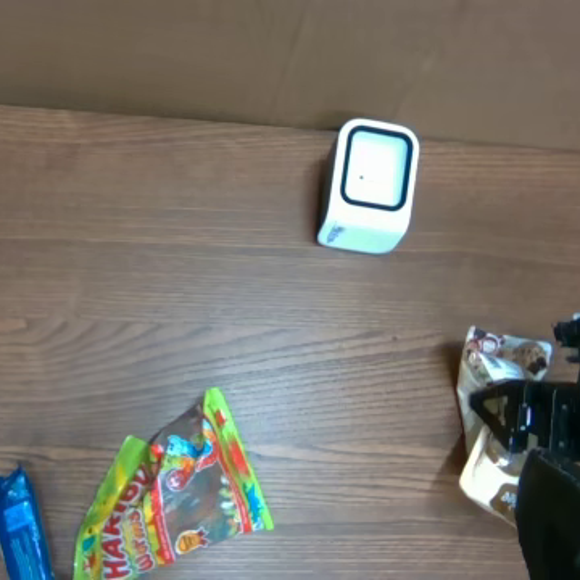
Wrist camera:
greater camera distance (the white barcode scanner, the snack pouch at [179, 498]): white barcode scanner
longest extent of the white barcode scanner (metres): 0.138
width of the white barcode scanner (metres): 0.094
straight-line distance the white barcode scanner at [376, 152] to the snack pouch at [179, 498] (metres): 0.392
